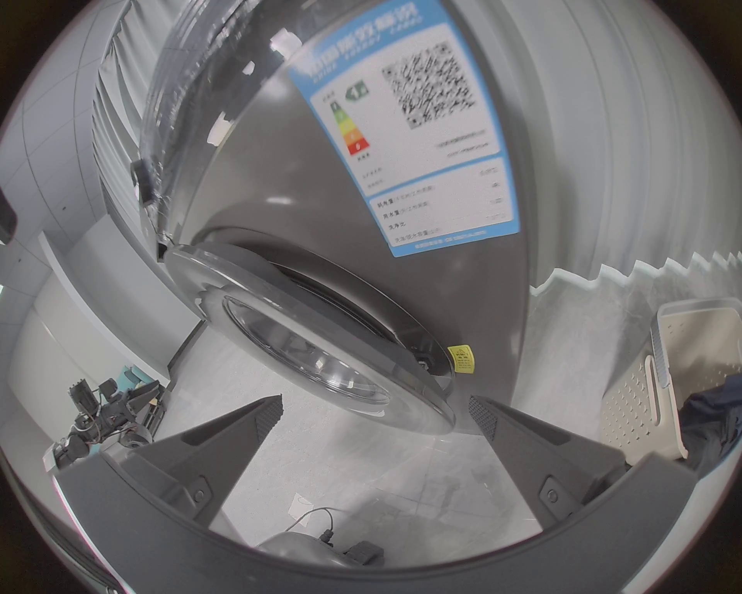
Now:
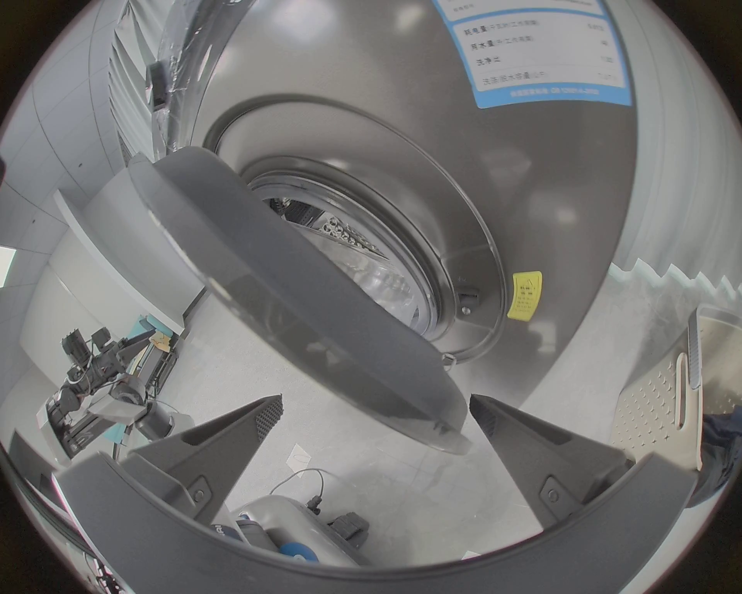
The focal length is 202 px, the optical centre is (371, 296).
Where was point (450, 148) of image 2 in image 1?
[377, 274]
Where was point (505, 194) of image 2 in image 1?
[424, 300]
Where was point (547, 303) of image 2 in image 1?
[483, 360]
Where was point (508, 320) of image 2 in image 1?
[457, 374]
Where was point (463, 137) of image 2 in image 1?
[385, 268]
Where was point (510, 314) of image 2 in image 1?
[457, 370]
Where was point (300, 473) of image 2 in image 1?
[308, 514]
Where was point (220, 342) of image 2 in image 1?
[208, 394]
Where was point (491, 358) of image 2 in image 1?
[457, 398]
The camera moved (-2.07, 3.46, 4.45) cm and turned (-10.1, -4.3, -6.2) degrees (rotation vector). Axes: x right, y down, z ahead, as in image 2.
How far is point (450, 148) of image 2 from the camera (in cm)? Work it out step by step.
Match in image 1: (377, 274)
Lens distortion: too large to triangulate
Depth ≈ 7.8 cm
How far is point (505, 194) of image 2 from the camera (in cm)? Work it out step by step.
Match in image 1: (424, 300)
Lens distortion: too large to triangulate
Depth ≈ 8.2 cm
